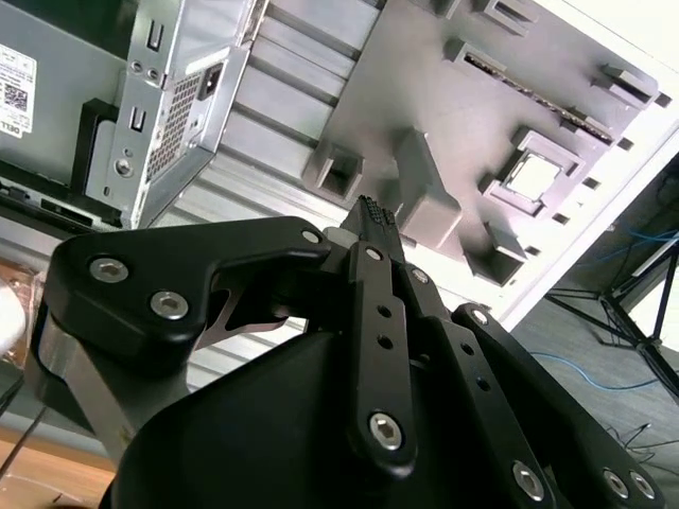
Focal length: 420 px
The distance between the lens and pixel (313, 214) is 0.40 meters.
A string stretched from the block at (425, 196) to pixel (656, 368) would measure 1.23 meters.
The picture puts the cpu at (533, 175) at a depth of 0.35 meters.
